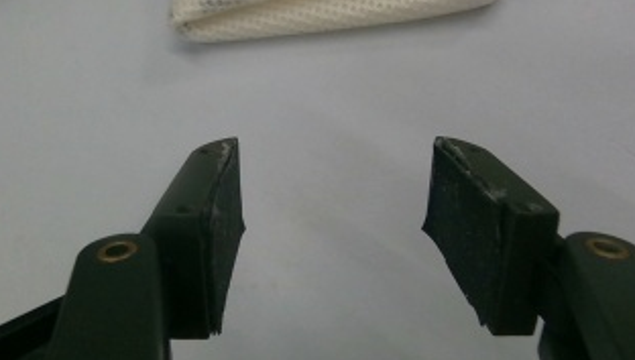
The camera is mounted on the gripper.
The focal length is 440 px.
> Need depth of the spot at (509, 236) from the camera. Answer in cm. No need to be exact. Spell it out.
seven centimetres
> is the spot at (263, 257) closer than 35 centimetres to the camera
Write 1 for yes and 0 for no.
1
> So how far away from us is the spot at (589, 125) in this picture, in cm? No need to be exact. Spell it out.
sixteen centimetres
> What depth would a depth sensor at the camera report for the spot at (290, 137), in cm? No need to be exact. Spell it out.
eighteen centimetres
